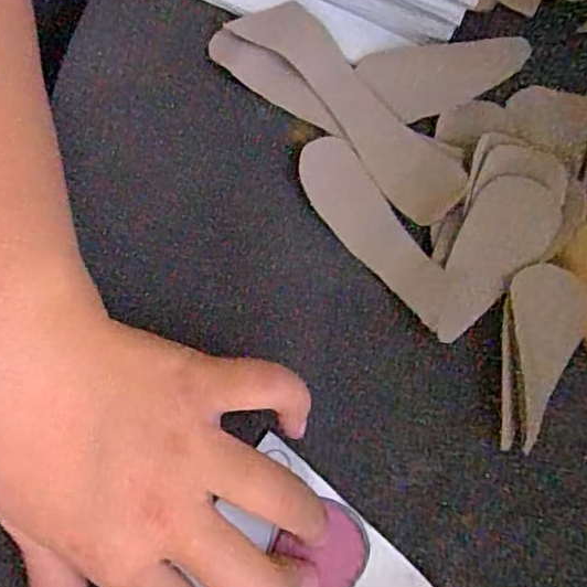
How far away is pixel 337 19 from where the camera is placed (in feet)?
0.927

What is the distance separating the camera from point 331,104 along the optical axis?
27.4 cm

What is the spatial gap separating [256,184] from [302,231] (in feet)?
0.089

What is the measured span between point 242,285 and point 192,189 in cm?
4.5

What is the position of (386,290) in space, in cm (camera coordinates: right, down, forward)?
(3.6, -0.2, 26.6)

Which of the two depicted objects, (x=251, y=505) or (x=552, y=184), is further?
(x=552, y=184)

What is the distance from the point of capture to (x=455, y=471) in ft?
0.855

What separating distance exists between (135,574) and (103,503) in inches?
1.03

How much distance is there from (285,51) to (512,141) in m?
0.101

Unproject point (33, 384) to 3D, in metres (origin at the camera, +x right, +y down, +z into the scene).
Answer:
(-0.076, 0.026, 0.184)

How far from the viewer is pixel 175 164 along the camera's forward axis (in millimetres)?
261

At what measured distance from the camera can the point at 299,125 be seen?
0.272 m

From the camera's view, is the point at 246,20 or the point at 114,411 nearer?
the point at 114,411

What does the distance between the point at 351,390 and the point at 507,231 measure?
3.45 inches

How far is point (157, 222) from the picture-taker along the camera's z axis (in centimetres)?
25.9

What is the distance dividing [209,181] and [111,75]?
0.060 metres

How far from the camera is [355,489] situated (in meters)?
0.256

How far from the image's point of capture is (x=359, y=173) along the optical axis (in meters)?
0.272

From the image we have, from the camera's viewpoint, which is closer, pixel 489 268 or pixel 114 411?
pixel 114 411

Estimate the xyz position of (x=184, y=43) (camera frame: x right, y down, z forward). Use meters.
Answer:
(-0.047, -0.108, 0.266)

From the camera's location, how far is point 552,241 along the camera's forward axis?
26.9 centimetres
